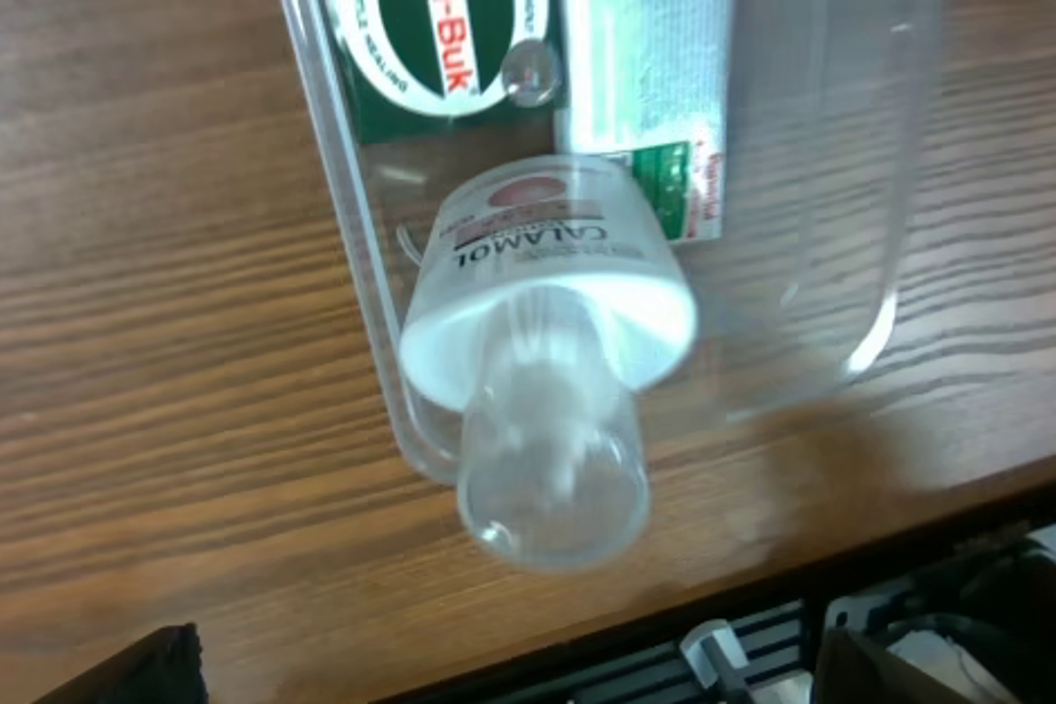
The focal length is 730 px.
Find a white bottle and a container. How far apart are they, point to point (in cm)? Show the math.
White bottle: at (548, 328), depth ≈ 13.3 cm
Container: at (832, 57), depth ≈ 25.4 cm
Offset in the image plane ≈ 15.2 cm
Depth offset = 25.4 − 13.3 = 12.1 cm
Straight-line distance = √(offset in the image plane² + depth offset²) = √(15.2² + 12.1²) = 19.4 cm
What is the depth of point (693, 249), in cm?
27.6
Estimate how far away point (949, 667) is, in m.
0.38
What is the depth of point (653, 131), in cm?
21.6
